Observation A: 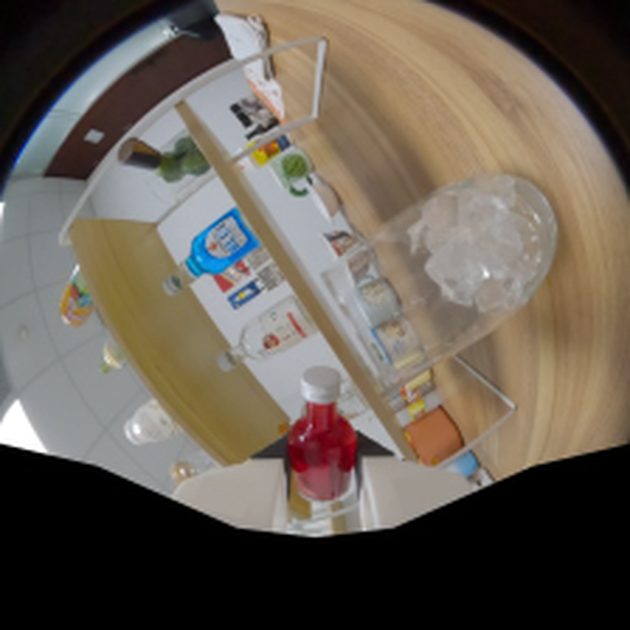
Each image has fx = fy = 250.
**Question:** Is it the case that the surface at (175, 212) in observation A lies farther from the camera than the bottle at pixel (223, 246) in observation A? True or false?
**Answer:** true

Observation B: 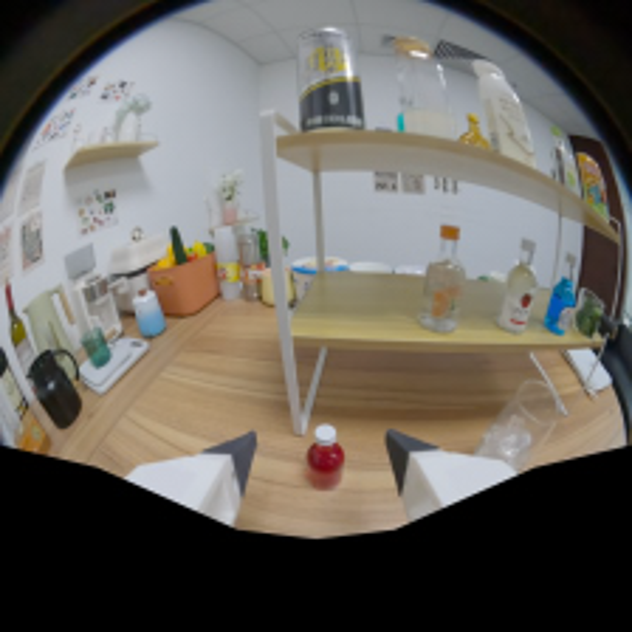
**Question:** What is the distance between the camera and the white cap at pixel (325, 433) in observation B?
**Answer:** It's 19.2 cm away.

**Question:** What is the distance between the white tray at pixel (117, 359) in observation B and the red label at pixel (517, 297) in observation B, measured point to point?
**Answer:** Around 68.8 cm, point to point.

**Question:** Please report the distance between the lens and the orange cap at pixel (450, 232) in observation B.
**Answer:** Its depth is about 17.9 cm.

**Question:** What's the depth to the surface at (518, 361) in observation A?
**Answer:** Somewhere near 18.8 cm.

